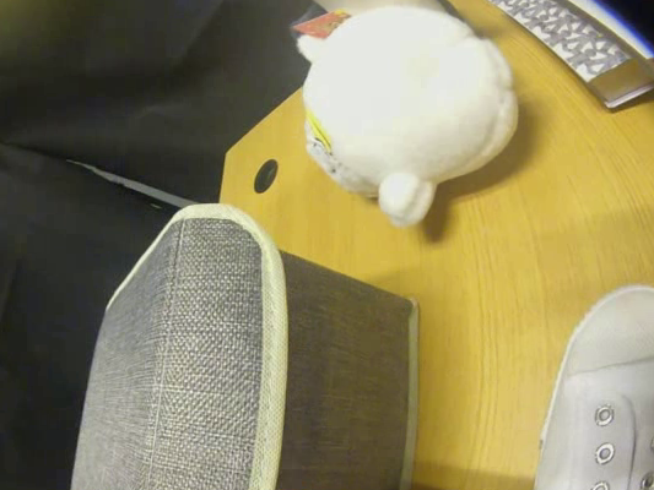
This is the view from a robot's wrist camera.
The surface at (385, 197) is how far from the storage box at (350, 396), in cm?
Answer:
That's roughly 15.0 cm.
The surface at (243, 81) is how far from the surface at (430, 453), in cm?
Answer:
That's roughly 65.6 cm.
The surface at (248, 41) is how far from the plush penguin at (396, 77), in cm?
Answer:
That's roughly 42.3 cm.
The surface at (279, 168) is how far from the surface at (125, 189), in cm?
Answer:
That's roughly 62.1 cm.
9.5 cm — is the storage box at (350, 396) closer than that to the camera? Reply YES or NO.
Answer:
NO
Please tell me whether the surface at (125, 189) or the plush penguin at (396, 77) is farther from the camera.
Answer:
It's the surface at (125, 189).
